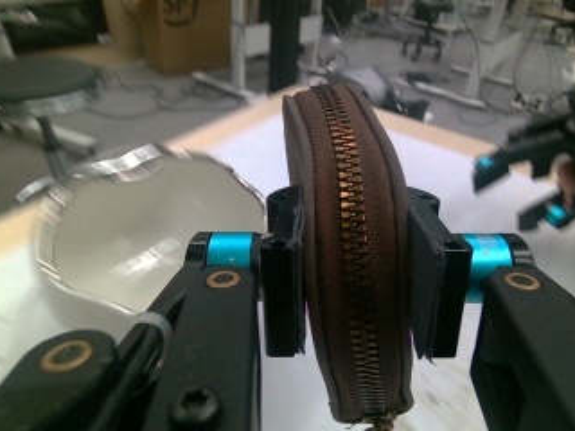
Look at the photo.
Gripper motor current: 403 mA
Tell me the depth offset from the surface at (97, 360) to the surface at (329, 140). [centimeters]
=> 4.0
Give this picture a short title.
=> Brown Zippered Pouch in Gripper
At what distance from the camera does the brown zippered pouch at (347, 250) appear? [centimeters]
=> 8.8
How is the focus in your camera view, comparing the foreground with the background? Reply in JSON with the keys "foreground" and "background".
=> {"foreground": "sharp", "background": "blurry"}
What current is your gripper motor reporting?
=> My gripper motor is reporting a current of 403 mA.
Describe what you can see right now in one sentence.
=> My black gripper with bright blue parts is holding a brown zippered pouch above a white-topped table, with a pale bowl-like container to the left, part of another robotic gripper on the right, and a cluttered room with a stool behind.
